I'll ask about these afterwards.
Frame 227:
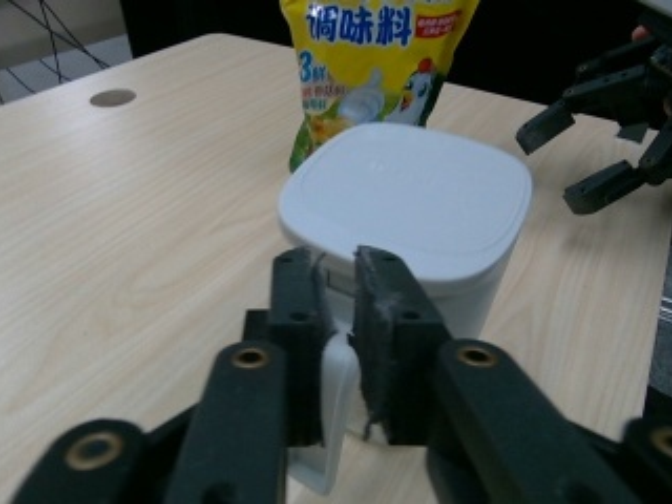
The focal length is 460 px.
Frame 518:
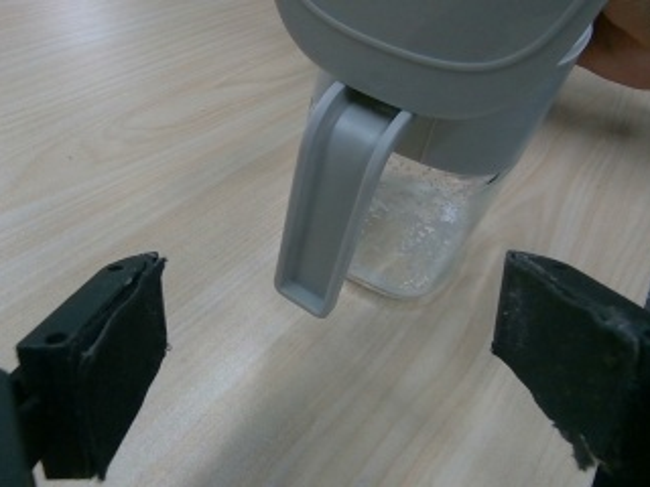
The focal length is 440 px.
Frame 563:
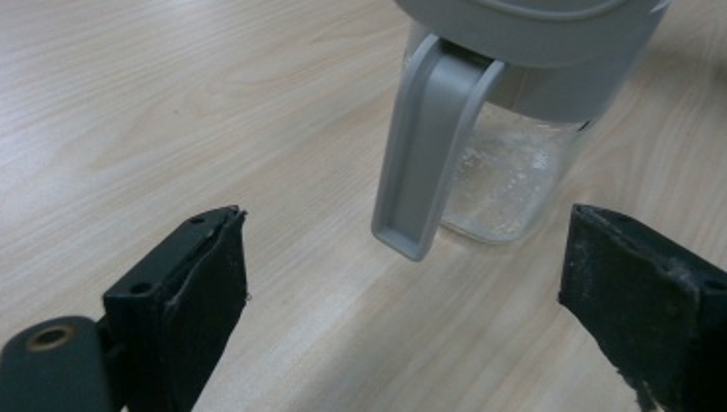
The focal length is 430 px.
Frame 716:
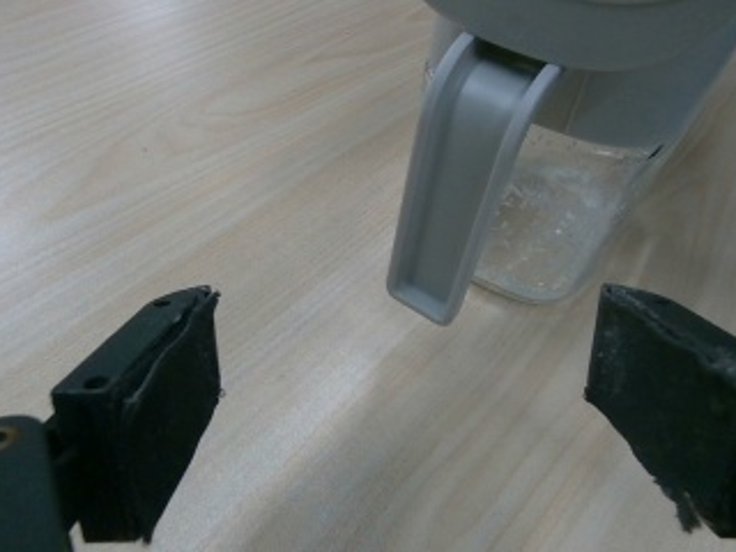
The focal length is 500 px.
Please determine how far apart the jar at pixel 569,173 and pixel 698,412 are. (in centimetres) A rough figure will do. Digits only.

8

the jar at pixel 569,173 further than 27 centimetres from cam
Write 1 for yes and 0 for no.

0

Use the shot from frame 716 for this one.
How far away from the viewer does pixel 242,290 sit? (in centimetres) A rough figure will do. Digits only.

17

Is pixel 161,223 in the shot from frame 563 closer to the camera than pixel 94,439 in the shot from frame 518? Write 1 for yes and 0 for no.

0

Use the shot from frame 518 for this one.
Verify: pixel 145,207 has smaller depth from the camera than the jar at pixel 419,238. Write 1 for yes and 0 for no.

0

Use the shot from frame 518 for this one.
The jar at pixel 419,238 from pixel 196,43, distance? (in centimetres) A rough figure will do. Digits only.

25

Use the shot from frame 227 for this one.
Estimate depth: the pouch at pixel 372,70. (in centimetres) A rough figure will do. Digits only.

29

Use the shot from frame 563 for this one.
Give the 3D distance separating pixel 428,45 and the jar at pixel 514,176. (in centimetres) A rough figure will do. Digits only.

6

